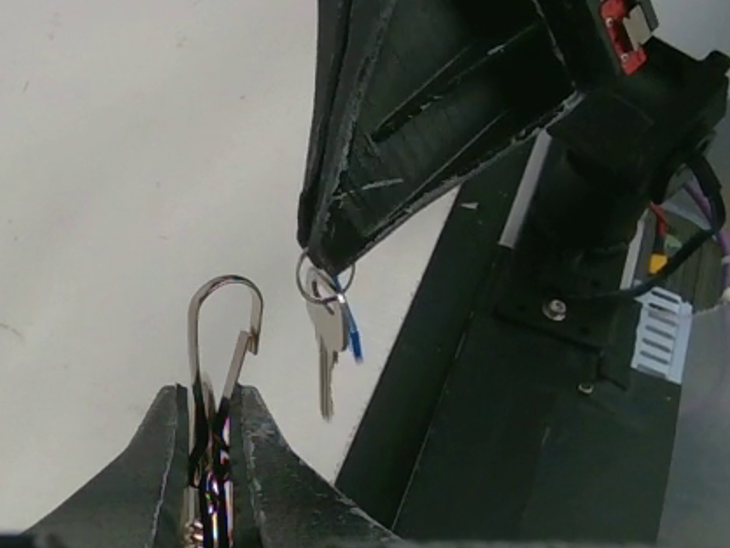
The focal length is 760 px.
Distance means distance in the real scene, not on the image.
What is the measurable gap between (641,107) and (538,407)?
17.6cm

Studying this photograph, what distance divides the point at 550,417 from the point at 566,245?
0.12 m

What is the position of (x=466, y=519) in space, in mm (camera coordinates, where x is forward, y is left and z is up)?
(423, -54, -134)

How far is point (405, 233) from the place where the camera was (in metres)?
0.54

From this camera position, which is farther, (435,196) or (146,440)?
(435,196)

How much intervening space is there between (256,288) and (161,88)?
211 mm

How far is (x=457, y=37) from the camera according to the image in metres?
0.21

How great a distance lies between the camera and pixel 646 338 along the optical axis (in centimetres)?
51.4

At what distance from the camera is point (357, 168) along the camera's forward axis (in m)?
0.21

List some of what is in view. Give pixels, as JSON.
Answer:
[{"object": "silver carabiner keyring", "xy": [224, 326]}, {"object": "blue cap", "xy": [354, 342]}]

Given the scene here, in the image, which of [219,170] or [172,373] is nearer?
[172,373]

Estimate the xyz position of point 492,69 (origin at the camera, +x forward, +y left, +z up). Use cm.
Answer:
(21.6, -3.3, 5.5)

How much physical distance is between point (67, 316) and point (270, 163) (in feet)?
0.62

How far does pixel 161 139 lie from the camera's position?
0.56 metres

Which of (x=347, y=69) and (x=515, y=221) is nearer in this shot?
(x=347, y=69)

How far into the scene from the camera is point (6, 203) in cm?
50.0

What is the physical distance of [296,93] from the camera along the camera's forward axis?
0.61 m

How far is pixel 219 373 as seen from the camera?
0.45 meters
